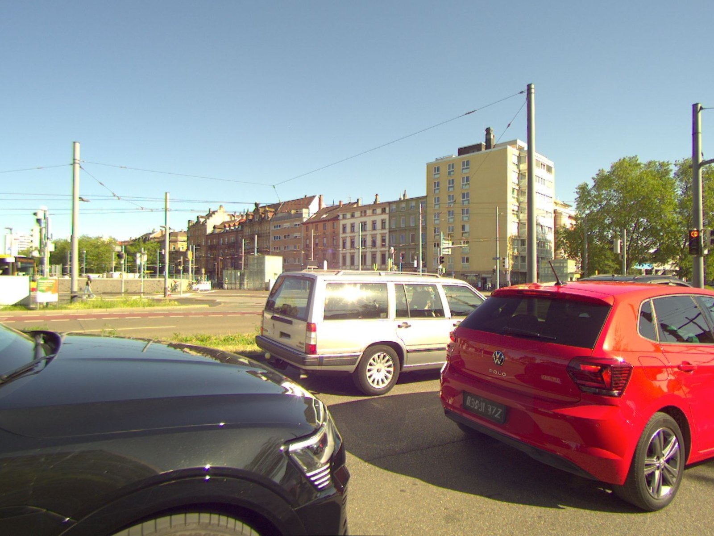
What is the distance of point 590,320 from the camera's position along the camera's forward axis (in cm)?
300

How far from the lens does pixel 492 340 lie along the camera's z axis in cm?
338

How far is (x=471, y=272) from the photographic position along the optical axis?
76.7 metres

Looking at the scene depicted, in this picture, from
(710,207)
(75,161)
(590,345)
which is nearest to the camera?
(590,345)

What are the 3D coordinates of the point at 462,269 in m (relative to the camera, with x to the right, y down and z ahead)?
(18.31, 0.20, 77.63)

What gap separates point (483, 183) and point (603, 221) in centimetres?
1879

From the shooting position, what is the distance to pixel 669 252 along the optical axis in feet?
220

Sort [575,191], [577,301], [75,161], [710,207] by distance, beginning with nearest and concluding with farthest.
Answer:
[577,301] → [75,161] → [710,207] → [575,191]

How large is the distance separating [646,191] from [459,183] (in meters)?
27.6

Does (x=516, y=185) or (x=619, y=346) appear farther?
(x=516, y=185)

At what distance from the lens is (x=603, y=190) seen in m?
69.0

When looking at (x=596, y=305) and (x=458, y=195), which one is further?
(x=458, y=195)

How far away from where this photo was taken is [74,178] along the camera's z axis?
19.3m

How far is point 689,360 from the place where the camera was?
321cm

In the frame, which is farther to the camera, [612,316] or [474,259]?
[474,259]

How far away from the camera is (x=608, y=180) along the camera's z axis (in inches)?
2853

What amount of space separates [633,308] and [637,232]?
259ft

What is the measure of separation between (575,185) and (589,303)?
8026cm

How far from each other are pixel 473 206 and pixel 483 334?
7595 cm

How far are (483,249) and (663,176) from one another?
2588cm

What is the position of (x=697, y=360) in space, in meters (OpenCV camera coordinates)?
(2.42, 0.63, 3.23)

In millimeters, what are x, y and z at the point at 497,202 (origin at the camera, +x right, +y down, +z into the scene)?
(23064, -10426, 73462)

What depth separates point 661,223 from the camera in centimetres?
6298
